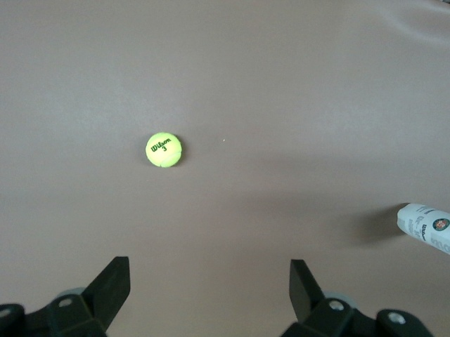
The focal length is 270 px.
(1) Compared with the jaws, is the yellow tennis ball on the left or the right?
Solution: left
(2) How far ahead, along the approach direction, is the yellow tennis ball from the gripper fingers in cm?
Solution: 36
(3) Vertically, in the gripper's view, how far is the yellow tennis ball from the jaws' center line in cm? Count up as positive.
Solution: 7
